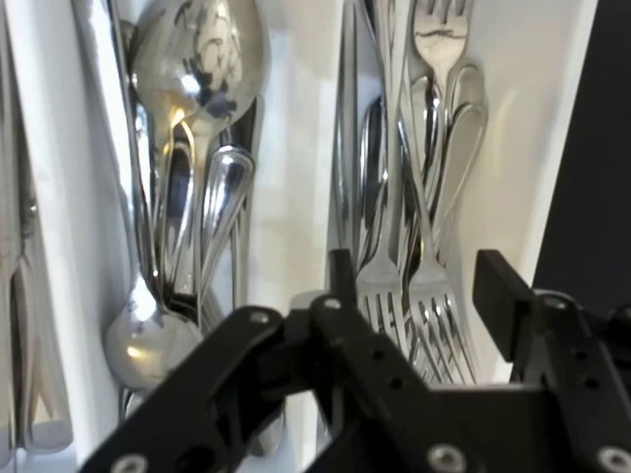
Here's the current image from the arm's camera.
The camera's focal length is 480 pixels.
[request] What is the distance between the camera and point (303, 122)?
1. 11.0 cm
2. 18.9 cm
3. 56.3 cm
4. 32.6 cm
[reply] 2. 18.9 cm
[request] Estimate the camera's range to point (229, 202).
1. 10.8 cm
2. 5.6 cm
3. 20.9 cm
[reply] 3. 20.9 cm
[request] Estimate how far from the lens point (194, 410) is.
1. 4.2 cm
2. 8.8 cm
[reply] 2. 8.8 cm
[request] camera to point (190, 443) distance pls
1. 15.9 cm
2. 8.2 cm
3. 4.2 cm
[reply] 2. 8.2 cm
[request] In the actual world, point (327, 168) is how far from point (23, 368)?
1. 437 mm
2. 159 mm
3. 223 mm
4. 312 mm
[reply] 2. 159 mm
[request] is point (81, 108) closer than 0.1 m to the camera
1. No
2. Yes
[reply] 1. No
